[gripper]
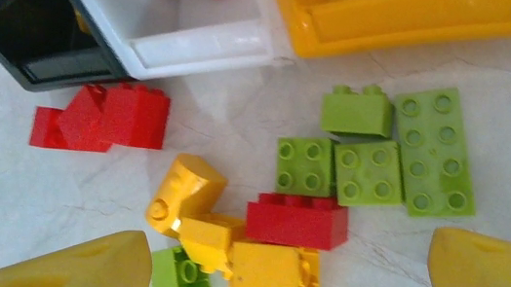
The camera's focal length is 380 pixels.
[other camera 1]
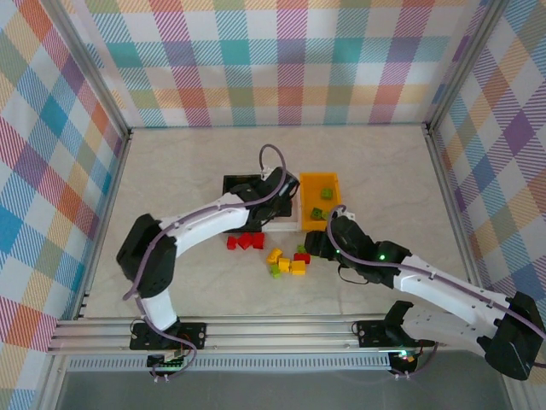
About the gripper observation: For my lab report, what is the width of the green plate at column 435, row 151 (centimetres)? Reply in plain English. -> It's about 3 cm across.
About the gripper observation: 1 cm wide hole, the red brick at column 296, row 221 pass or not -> No.
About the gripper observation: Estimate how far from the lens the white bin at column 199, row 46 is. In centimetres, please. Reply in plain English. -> Approximately 23 cm.
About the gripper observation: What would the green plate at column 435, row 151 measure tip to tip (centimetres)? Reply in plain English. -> 6 cm or so.
